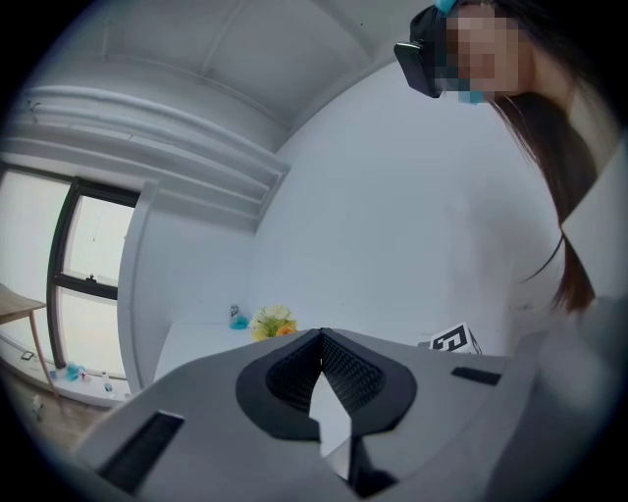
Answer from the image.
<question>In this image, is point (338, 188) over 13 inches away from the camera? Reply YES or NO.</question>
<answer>YES</answer>
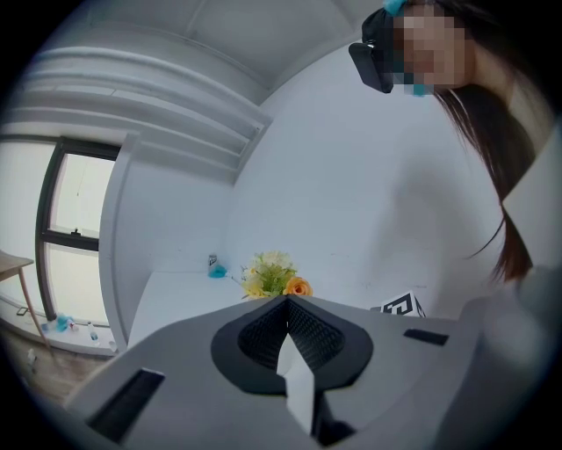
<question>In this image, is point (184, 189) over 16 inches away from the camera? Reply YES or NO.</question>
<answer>YES</answer>
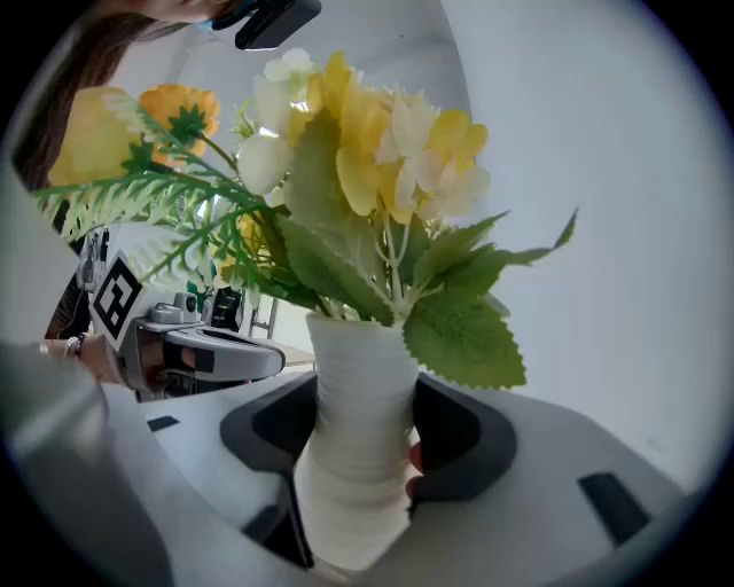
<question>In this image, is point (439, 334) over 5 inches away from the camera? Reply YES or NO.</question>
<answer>NO</answer>
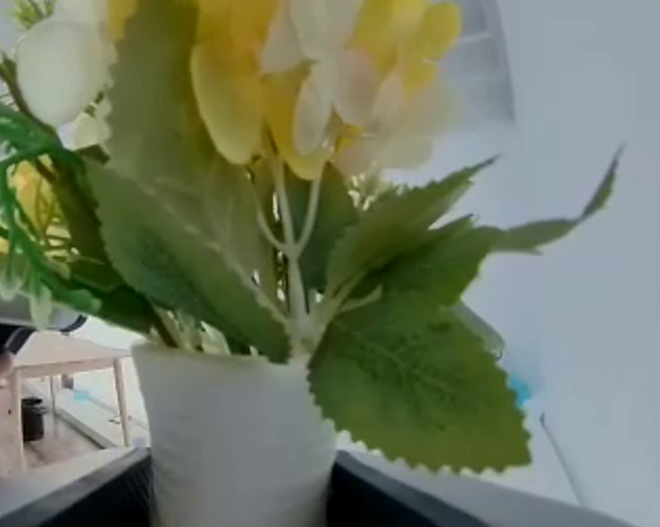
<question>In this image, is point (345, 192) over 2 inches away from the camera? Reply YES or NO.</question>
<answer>YES</answer>
